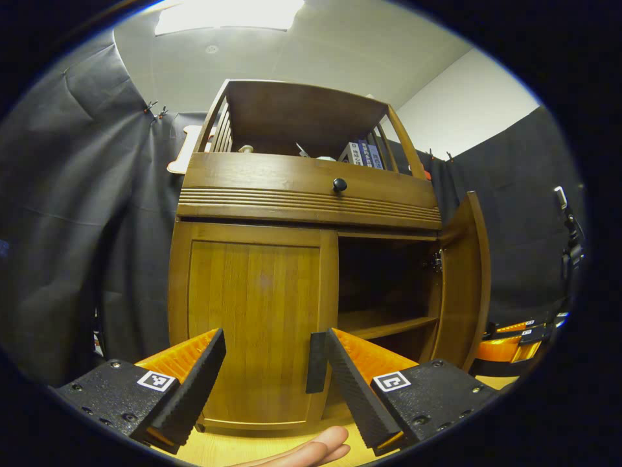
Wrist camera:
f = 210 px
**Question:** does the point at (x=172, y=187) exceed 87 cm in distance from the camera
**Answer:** Nope.

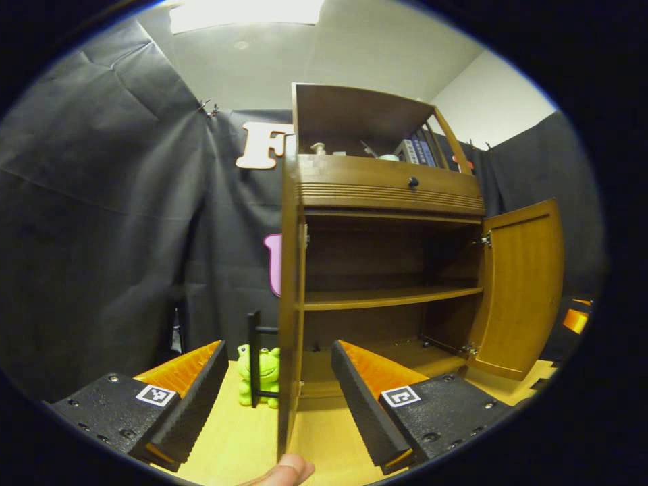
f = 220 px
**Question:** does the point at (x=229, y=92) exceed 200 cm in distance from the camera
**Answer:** Nope.

